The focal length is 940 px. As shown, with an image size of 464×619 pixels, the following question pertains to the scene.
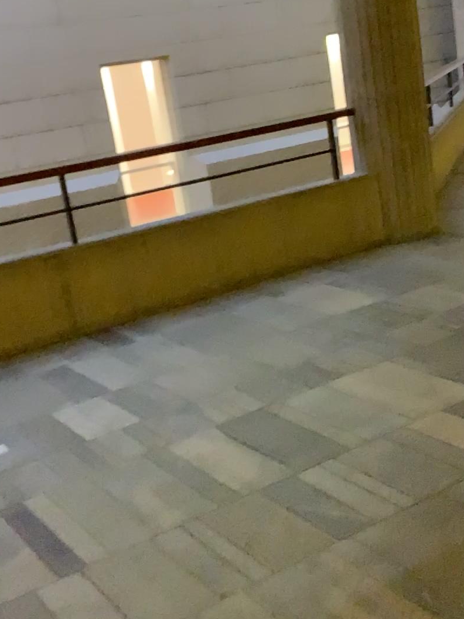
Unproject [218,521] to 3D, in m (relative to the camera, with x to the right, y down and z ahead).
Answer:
(-0.04, 0.66, 2.93)

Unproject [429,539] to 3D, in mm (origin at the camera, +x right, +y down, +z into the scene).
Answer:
(552, 643, 2608)

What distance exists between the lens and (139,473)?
3.37m

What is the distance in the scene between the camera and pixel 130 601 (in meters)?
2.57

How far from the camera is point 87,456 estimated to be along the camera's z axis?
11.8ft

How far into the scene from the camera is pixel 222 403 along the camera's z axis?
3917mm

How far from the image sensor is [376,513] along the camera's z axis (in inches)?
111

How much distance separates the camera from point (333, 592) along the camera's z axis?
2.45 m

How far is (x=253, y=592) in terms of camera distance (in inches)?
99.2

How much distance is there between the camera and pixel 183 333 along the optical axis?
16.3 ft

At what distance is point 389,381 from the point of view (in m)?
3.83
